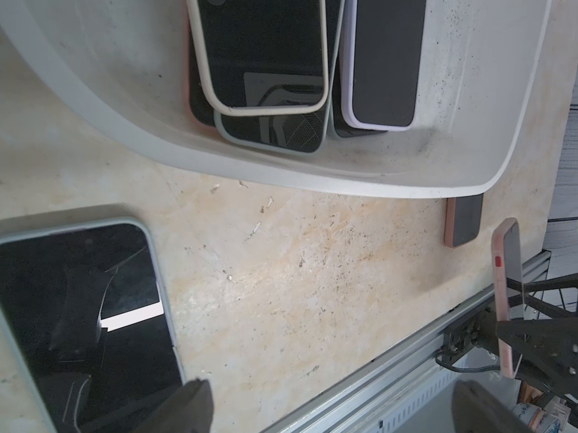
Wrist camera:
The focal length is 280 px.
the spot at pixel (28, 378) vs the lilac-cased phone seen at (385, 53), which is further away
lilac-cased phone seen at (385, 53)
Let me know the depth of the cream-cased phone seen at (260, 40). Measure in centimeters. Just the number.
15.6
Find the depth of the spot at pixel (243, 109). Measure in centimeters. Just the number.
15.8
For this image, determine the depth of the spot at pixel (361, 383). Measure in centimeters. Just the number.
32.1
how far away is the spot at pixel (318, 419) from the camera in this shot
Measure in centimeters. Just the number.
29.7
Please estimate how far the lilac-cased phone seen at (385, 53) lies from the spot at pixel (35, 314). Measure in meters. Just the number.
0.269
